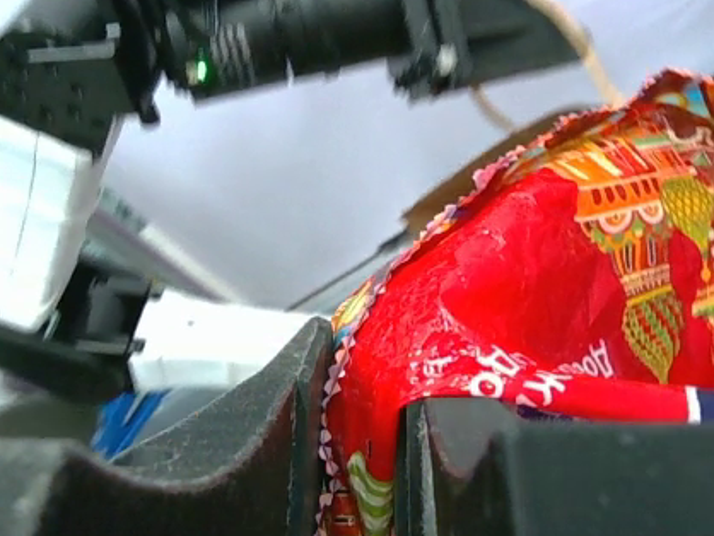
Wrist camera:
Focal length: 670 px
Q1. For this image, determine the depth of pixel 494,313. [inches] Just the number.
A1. 4.5

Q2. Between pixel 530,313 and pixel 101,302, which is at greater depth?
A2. pixel 101,302

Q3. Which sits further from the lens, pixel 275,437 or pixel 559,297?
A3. pixel 559,297

